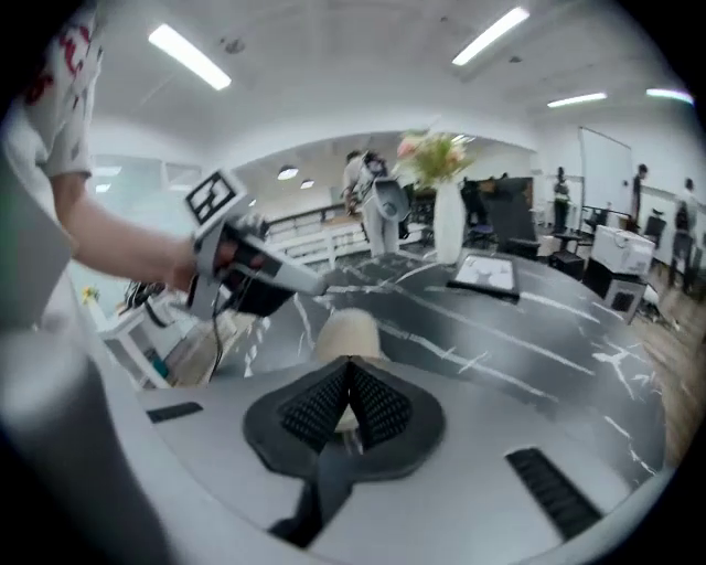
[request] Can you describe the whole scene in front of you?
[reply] Your gripper is over a dark, round table with white marble-like veins, which holds a white vase of flowers and a flat, dark-edged object with a pale top. On the left, a person's arm holds a device with a black-and-white square marker on it. Several people, chairs and a whiteboard are in the bright room behind.
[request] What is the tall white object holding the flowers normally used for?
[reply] It is a vase, used for holding and displaying flowers.
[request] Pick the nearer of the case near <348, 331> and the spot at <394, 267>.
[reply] The case near <348, 331>.
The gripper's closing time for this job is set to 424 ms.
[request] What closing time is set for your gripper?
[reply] 424 ms
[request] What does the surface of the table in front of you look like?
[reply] It is dark with white, marble-like veins.
